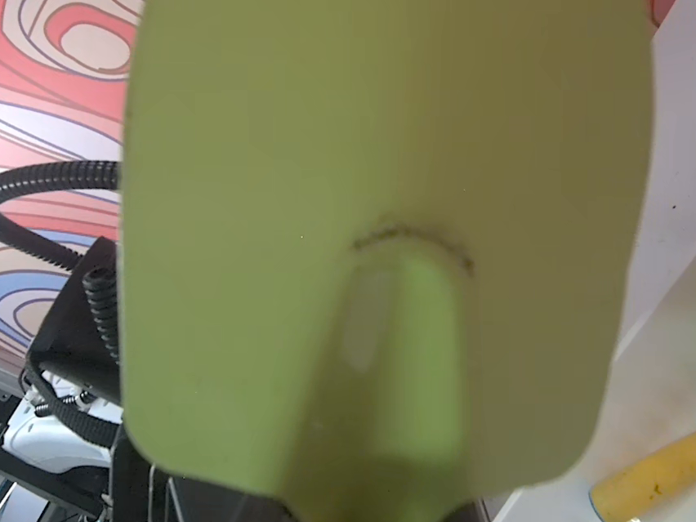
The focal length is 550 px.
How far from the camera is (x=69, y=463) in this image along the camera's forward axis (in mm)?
426

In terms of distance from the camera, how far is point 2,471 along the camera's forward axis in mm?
432

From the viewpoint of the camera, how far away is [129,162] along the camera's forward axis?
63mm

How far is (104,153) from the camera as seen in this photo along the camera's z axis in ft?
2.213

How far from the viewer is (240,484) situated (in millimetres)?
82

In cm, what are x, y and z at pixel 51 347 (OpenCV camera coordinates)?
(-12.1, 3.1, 23.1)

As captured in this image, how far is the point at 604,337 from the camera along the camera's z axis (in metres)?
0.081

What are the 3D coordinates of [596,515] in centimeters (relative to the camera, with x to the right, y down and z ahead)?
(16.6, 15.5, 38.8)

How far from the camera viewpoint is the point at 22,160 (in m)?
0.674

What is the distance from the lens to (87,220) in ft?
2.323

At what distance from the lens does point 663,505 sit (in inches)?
14.87

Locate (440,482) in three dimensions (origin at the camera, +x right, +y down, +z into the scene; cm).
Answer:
(1.2, 2.7, 7.8)
